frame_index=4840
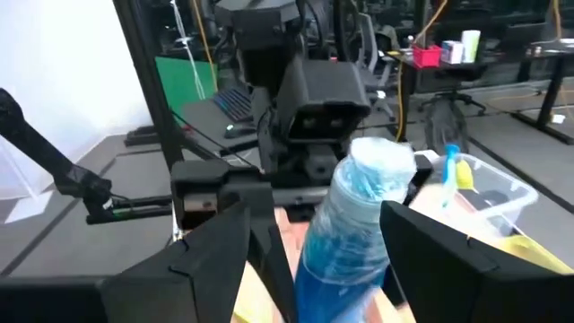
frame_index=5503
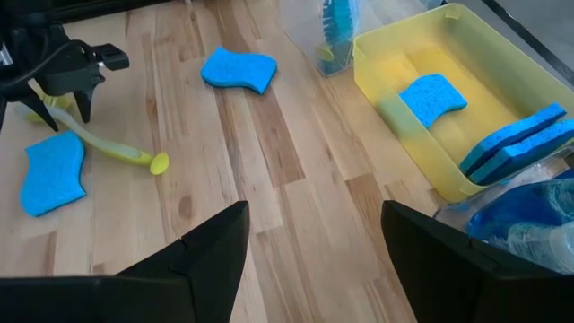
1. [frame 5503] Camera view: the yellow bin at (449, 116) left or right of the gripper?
Right, judging by the image.
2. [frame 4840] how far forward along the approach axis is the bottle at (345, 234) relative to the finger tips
Around 1.1cm to go.
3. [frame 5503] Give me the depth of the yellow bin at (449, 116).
Roughly 40.6cm from the viewpoint.
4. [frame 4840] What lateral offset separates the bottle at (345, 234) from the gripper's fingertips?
1.2cm to the right, approximately.
